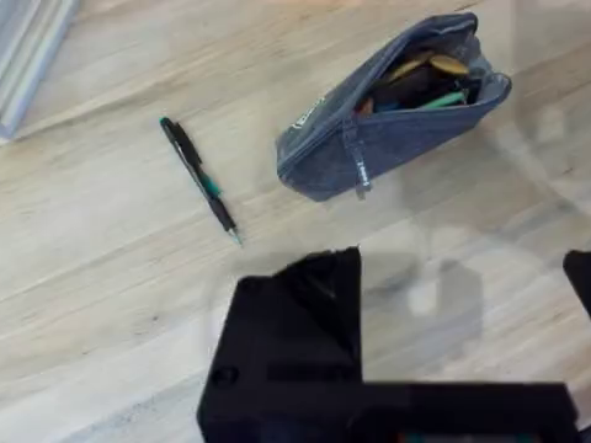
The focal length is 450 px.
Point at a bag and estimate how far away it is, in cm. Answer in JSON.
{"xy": [342, 147], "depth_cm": 38.5}
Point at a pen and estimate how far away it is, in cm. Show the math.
Pixel: (175, 133)
Edges: (166, 117), (240, 240)
Span in pixels = sqrt((240 - 166)**2 + (240 - 117)**2) = 144 px
Real span ~ 13.9 cm
Depth = focal length * real span / span in pixels = 450 * 13.9 / 144 = 43.4 cm
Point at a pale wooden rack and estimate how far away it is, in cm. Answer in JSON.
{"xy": [19, 26], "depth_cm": 41.9}
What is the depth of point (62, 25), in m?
0.437
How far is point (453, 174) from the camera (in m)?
0.468
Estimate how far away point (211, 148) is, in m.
0.445
